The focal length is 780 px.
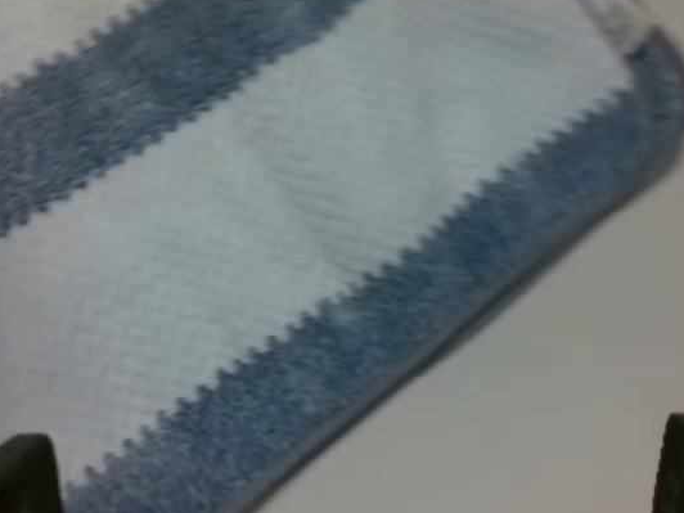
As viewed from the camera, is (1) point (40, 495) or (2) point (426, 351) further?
(2) point (426, 351)

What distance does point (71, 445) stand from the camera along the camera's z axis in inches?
11.63

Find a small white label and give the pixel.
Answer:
[622,18]

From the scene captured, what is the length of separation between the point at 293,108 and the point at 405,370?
0.386 ft

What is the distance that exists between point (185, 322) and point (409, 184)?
0.106m

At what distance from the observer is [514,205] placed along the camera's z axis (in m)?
0.329

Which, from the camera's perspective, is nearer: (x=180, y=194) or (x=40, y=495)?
(x=40, y=495)

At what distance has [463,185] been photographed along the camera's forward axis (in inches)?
12.88

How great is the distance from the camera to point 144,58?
307 mm

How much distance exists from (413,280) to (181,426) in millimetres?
107

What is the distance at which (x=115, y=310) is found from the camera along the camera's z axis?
0.302 metres

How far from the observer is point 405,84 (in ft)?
1.100

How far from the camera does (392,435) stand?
0.327 metres

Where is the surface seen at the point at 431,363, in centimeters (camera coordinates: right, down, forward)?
(3.8, 4.6, 33.3)

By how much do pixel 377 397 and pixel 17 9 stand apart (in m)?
0.201

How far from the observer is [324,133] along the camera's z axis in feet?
1.074

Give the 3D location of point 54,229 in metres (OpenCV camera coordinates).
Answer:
(-0.108, -0.010, 0.298)

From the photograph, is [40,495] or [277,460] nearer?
[40,495]
